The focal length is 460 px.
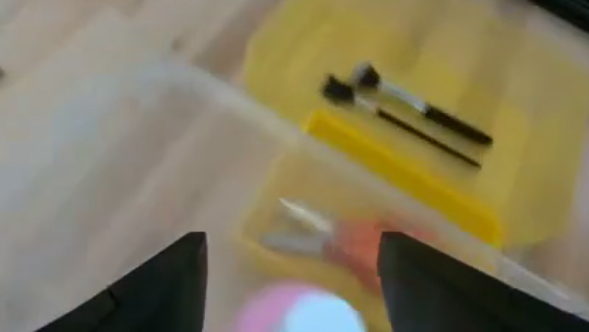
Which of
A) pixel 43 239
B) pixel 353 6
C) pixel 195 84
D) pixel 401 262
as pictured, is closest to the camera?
pixel 401 262

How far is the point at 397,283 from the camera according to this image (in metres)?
0.097

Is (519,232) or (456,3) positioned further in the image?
(456,3)

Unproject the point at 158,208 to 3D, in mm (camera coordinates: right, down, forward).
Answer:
(-97, 30, 321)

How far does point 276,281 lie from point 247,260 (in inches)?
0.97

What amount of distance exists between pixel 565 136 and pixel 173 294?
491mm

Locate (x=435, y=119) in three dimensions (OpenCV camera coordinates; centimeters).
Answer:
(12.6, -4.2, 42.4)

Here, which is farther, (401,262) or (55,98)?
(55,98)

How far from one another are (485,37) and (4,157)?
0.477 meters

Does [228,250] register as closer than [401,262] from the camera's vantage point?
No

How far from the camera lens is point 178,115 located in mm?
362

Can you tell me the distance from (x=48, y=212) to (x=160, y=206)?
75mm

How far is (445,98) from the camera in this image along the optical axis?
0.451 metres

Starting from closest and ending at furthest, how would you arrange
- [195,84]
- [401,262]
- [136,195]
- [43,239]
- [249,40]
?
[401,262]
[43,239]
[136,195]
[195,84]
[249,40]

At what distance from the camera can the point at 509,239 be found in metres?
0.388

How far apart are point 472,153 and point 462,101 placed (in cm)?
5.9

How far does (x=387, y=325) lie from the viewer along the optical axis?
1.047 ft

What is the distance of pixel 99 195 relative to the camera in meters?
0.313

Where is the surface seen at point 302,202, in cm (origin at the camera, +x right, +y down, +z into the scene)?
(0.6, 2.8, 35.1)

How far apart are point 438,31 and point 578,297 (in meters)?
0.284

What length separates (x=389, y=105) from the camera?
425 mm

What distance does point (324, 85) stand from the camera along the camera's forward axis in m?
0.418

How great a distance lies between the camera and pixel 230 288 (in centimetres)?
30.7
